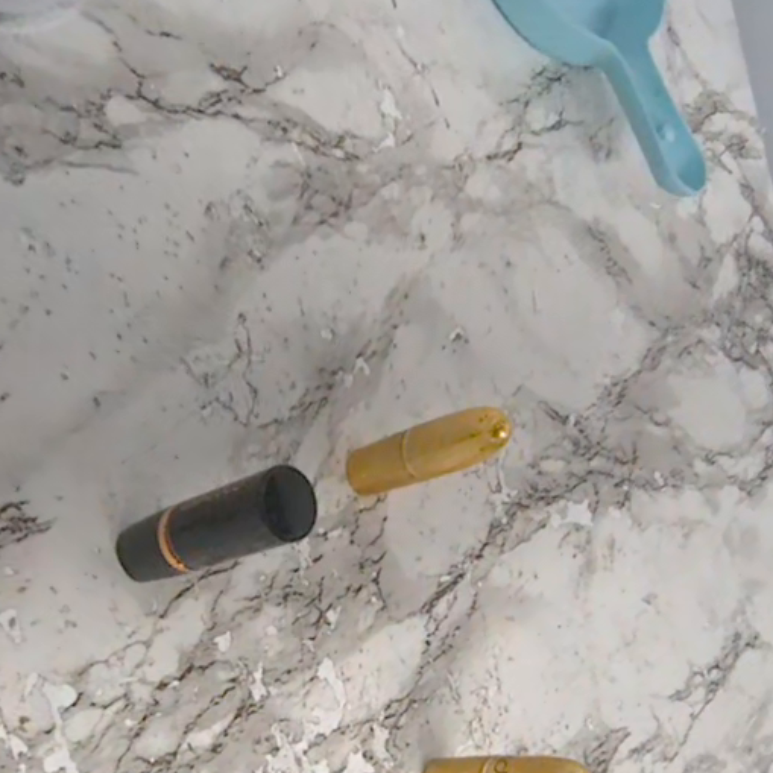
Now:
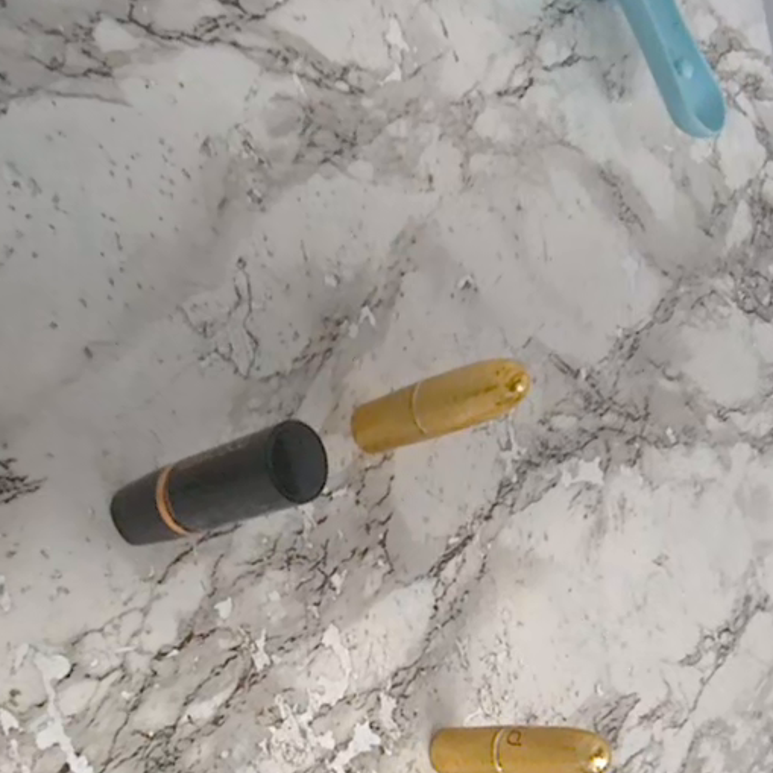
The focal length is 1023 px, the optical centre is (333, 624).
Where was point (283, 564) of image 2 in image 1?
[279, 600]
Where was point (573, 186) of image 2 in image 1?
[561, 242]
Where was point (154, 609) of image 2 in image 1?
[156, 642]
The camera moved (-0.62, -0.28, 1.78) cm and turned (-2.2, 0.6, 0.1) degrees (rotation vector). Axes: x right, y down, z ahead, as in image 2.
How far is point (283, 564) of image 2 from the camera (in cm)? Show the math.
Match in image 1: (279, 600)
Lens distortion: small
Without the rotation = (279, 600) rotated by (2.2, -0.6, -0.1) degrees = (268, 561)
Parallax in x = 268 - 283 = -15 px
Pixels from centre = 268 - 333 = -65 px
Depth = (focal length × move right - pixels from centre × move ahead) / parallax = (1023 × (-0.62) - (-65) × 1.78) / (-15) = (-634.26 - (-115.7)) / (-15) = -518.56 / (-15) = 34.6 cm
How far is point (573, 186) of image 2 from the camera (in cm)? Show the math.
Match in image 1: (561, 242)
Lens distortion: small, but non-square pixels can throw off triangulation
Depth ≈ 47.6 cm
